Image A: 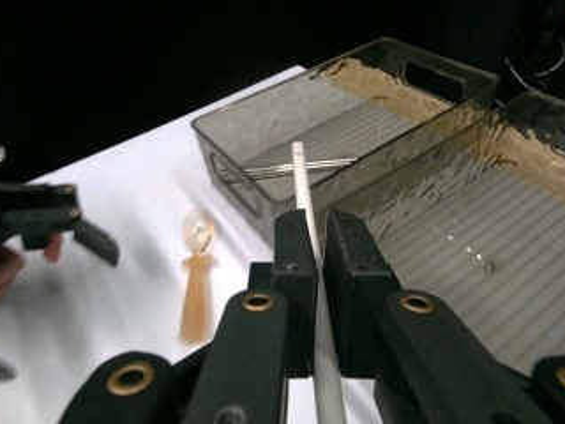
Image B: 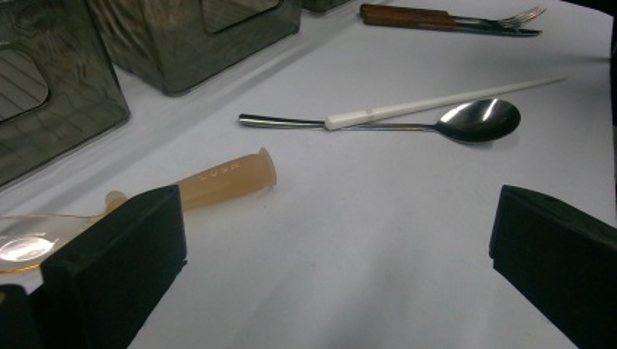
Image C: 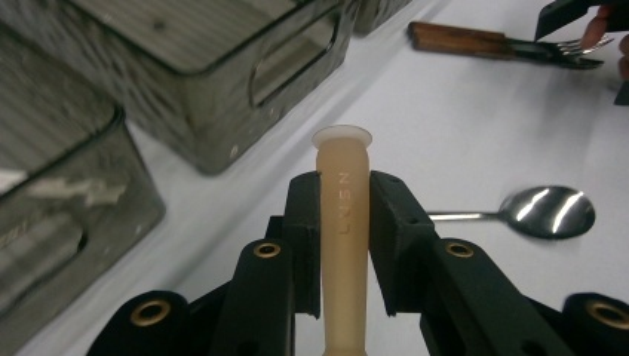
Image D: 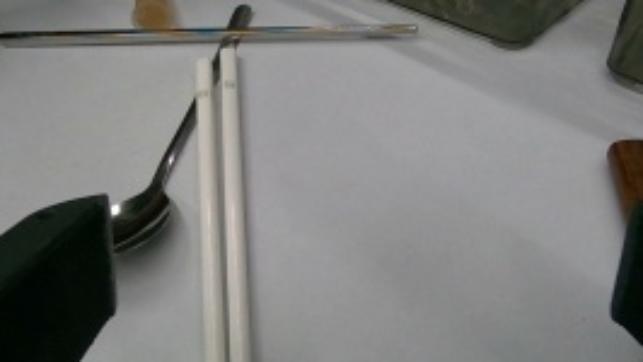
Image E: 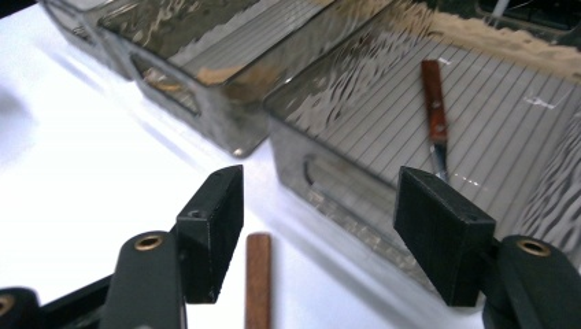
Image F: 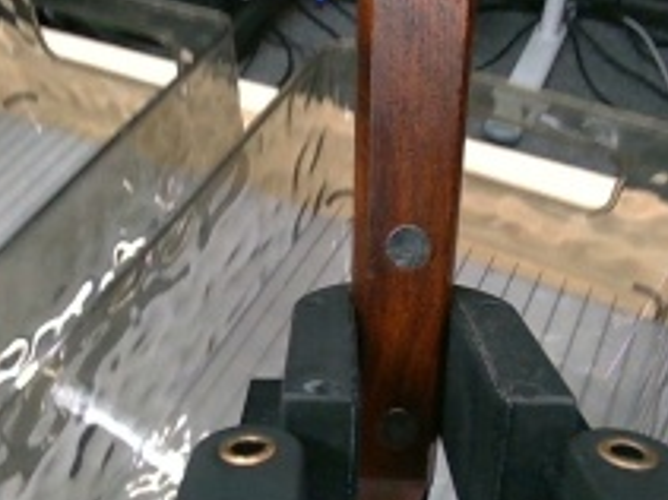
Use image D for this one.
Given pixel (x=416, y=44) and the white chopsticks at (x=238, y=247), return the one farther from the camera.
Looks like pixel (x=416, y=44).
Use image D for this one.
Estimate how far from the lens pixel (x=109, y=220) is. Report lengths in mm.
88 millimeters, roughly.
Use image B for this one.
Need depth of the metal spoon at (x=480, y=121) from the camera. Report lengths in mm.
207 millimeters.
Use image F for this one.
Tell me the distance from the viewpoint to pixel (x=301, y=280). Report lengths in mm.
Estimated at 284 millimeters.
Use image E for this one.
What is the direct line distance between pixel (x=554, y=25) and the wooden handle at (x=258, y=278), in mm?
Around 323 millimeters, point to point.
